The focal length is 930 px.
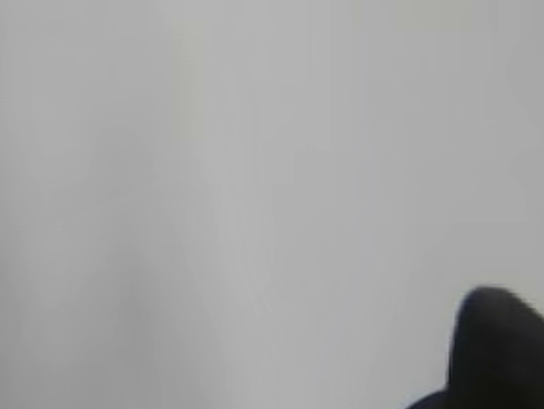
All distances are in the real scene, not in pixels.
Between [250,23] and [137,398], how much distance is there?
155 mm

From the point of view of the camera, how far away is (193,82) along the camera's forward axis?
37.2cm

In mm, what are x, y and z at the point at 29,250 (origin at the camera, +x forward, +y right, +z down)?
(343, -89, 17)

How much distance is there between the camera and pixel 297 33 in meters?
0.39

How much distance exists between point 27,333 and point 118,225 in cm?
5.1

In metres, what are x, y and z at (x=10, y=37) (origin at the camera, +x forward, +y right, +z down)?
(0.368, -0.106, -0.068)

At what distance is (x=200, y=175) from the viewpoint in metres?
0.36

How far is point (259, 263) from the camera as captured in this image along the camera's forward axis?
0.35m

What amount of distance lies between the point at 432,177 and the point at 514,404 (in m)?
0.27

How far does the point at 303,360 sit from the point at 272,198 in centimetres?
6.0

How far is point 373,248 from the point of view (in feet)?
1.18

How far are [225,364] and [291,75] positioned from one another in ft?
0.39

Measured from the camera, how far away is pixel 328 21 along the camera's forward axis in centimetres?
38.9

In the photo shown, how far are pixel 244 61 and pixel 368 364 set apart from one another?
12.6 centimetres

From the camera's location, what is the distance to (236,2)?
386 millimetres

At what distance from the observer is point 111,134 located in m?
0.36

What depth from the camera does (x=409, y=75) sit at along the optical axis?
0.39m

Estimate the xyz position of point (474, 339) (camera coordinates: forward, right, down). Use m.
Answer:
(0.117, 0.024, 0.016)
